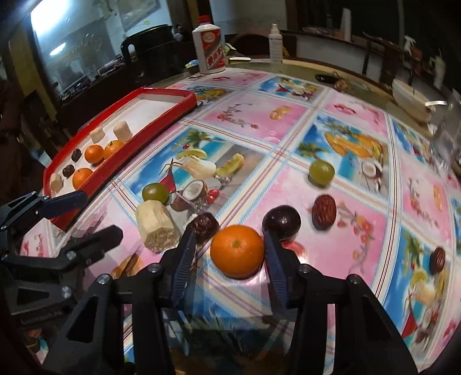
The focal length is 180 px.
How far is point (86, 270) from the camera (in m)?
0.127
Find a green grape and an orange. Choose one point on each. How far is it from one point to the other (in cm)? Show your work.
Green grape: at (320, 171), depth ≈ 14.8 cm
Orange: at (237, 246), depth ≈ 10.5 cm
Offset in the image plane ≈ 9.5 cm
Depth offset = 14.8 - 10.5 = 4.3 cm
Distance = √(offset in the image plane² + depth offset²) = √(9.5² + 4.3²) = 10.4 cm
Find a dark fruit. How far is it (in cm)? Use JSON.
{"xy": [282, 220], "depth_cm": 11.8}
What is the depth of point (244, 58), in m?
0.512
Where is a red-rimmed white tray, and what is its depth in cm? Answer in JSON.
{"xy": [147, 111], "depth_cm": 30.3}
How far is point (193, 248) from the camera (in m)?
0.113
